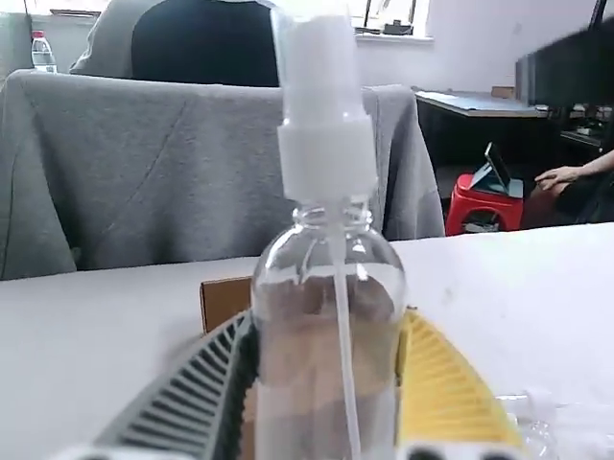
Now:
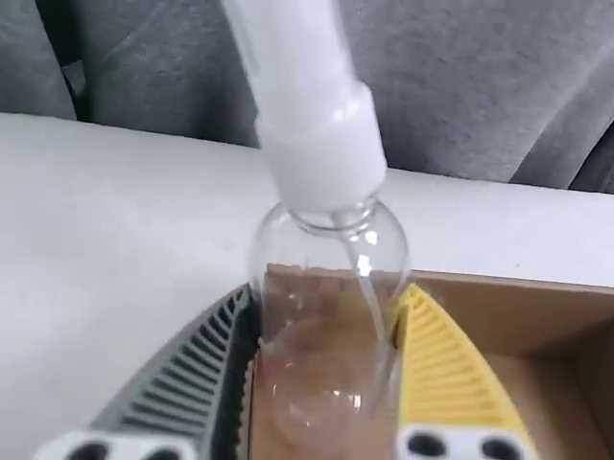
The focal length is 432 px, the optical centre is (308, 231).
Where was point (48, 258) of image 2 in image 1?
[93, 332]
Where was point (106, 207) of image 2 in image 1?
[115, 306]
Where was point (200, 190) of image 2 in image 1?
[163, 287]
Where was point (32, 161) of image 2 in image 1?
[69, 297]
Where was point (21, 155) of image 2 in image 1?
[62, 296]
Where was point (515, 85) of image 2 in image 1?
hidden
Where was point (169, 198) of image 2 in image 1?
[147, 295]
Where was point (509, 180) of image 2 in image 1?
hidden
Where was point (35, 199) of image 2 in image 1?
[78, 312]
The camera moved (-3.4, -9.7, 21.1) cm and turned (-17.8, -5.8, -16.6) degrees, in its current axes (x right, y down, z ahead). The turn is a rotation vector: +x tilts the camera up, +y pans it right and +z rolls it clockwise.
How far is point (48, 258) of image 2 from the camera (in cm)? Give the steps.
Match in image 1: (93, 332)
Lens distortion: small
Corrected for the turn = (93, 332) rotated by (17.8, 5.8, 16.6) degrees = (145, 140)
Disparity in y = 140 - 258 = -118 px
Pixels from centre = 140 - 231 = -91 px
Depth = (focal length · move down - pixels from centre · move ahead) / disparity = (432 · (-9.7) - (-91) · 21.1) / (-118) = (-4190.4 - (-1920.1)) / (-118) = -2270.3 / (-118) = 19.2 cm
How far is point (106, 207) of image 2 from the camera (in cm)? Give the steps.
Match in image 1: (115, 306)
Lens distortion: small
Corrected for the turn = (115, 306) rotated by (17.8, 5.8, 16.6) degrees = (169, 121)
Disparity in y = 121 - 207 = -86 px
Pixels from centre = 121 - 231 = -110 px
Depth = (focal length · move down - pixels from centre · move ahead) / disparity = (432 · (-9.7) - (-110) · 21.1) / (-86) = (-4190.4 - (-2321)) / (-86) = -1869.4 / (-86) = 21.7 cm
